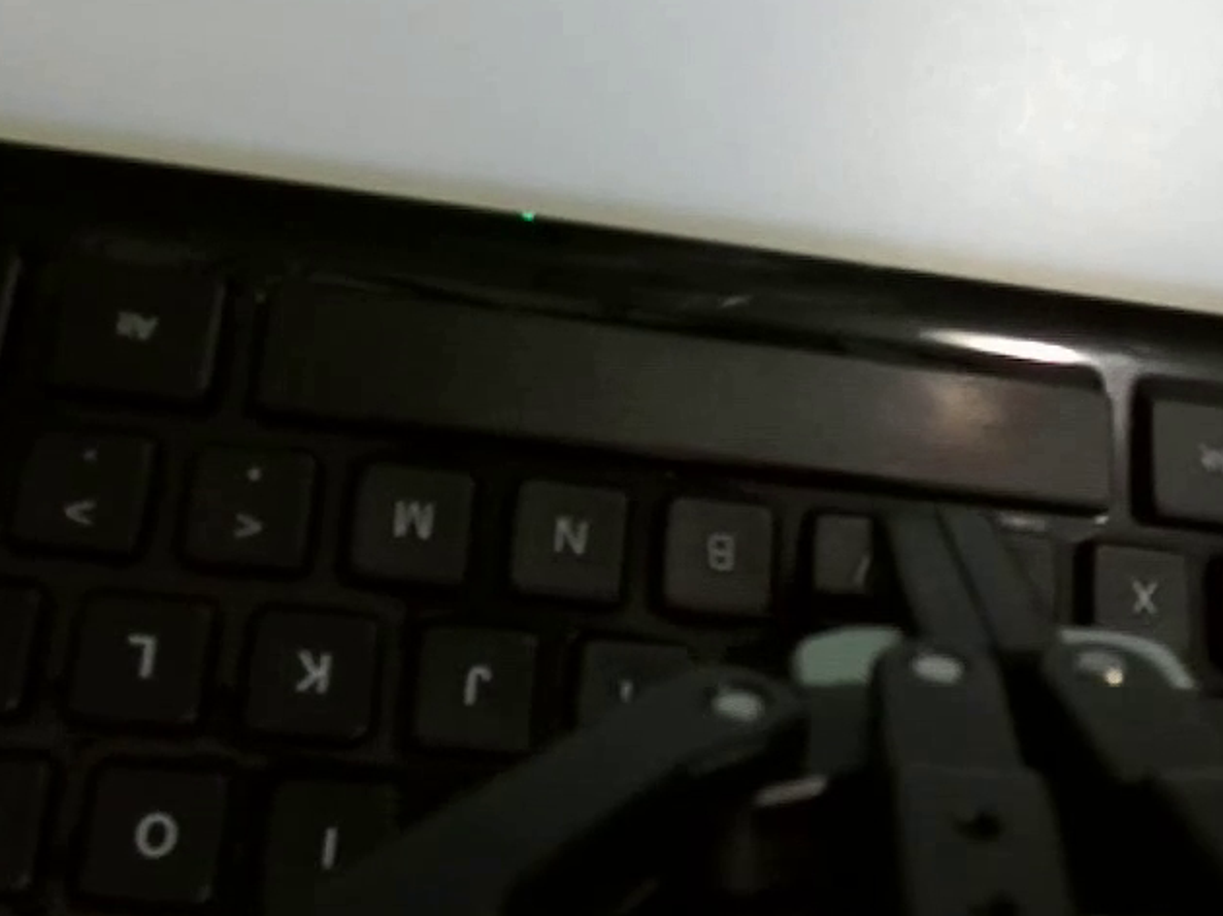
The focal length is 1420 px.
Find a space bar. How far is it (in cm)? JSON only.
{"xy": [385, 359], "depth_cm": 17.5}
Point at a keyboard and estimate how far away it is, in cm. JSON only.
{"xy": [57, 515], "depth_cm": 16.3}
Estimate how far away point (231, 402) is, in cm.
17.2
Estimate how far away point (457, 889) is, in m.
0.10
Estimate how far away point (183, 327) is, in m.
0.17
